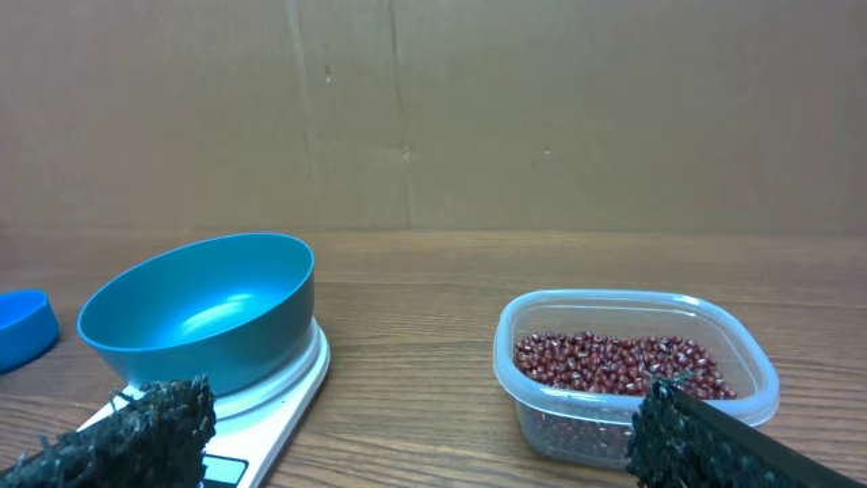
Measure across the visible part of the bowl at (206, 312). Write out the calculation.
Actual span ≈ 15.9 cm
Opposite edges: (80, 313), (310, 313)
Apparent span = 310 - 80 = 230 px
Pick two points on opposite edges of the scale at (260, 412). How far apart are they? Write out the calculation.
Actual span ≈ 4.8 cm
Opposite edges: (238, 391), (295, 427)
Apparent span = √((295 - 238)² + (427 - 391)²) = 67 px
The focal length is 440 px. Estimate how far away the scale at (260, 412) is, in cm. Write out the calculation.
Distance = focal length × actual span / apparent span = 440 × 4.8 / 67 = 31.5 cm
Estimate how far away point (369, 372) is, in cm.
37.9
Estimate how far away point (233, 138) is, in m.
0.655
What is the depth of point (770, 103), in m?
0.494
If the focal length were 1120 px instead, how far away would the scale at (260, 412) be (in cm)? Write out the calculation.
Distance = focal length × actual span / apparent span = 1120 × 4.8 / 67 = 80.2 cm
